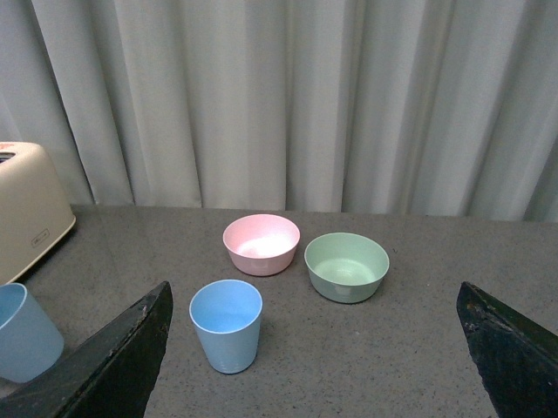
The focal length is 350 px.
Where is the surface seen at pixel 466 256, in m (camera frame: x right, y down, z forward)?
(0.308, 0.071, 0.568)

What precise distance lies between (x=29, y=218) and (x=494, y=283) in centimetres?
70.7

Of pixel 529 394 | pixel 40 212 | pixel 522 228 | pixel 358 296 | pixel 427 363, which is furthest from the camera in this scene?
pixel 522 228

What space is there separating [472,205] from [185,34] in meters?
0.630

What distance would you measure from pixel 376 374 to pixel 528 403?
0.343 meters

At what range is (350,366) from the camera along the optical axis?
15.47 inches

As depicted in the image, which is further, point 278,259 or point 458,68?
point 458,68

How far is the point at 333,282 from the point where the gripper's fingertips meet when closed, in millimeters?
363

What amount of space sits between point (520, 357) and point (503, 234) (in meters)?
0.652

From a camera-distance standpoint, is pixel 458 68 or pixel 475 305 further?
pixel 458 68

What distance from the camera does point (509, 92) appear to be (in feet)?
1.930

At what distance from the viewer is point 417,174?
2.282 feet

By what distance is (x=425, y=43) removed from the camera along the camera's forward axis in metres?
0.548

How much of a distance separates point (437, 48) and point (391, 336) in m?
0.466

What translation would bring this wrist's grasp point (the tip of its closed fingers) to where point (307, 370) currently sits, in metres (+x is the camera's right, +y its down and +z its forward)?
(0.023, 0.155, 0.288)

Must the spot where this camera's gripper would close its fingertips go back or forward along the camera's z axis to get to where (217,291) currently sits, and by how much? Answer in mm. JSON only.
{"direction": "forward", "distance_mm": 298}

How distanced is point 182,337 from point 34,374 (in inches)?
6.29

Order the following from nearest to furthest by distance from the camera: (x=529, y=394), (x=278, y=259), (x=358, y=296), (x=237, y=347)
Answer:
(x=529, y=394) → (x=237, y=347) → (x=358, y=296) → (x=278, y=259)

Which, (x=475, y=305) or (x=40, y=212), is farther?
(x=40, y=212)

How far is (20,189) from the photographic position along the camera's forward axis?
50.5cm

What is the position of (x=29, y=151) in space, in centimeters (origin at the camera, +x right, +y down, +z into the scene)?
(-38.7, -9.5, 53.1)

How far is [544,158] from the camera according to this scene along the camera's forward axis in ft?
1.982

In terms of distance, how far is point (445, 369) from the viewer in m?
0.389

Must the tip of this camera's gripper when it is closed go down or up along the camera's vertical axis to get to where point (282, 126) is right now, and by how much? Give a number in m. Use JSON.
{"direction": "up", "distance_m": 0.177}

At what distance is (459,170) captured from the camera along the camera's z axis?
64.8 centimetres

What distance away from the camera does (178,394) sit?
1.196 feet

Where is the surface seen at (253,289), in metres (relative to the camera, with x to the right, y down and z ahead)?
(-0.029, 0.085, 0.388)
